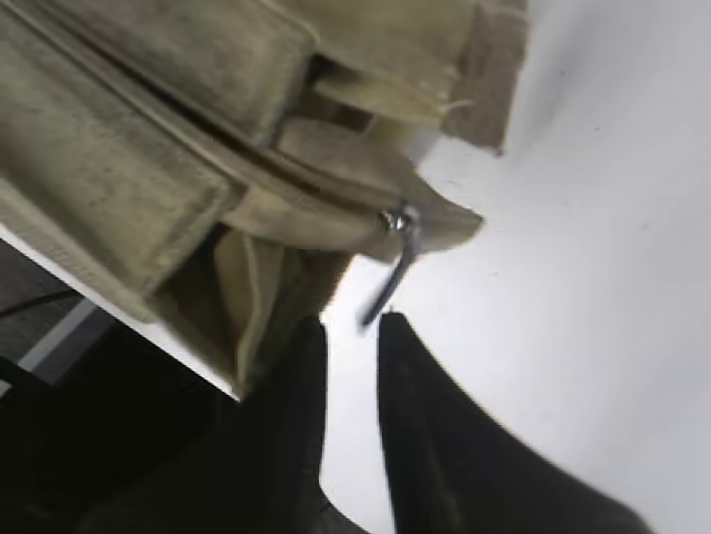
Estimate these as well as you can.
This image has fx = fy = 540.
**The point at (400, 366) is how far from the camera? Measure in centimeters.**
The camera is 9 cm from the point at (400, 366).

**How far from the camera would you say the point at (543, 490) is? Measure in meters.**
0.06 m from the camera.

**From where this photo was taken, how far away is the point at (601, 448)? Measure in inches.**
About 13 in.

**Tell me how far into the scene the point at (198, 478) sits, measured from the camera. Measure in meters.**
About 0.07 m.

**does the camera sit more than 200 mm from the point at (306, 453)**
No

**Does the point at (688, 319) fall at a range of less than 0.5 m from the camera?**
Yes

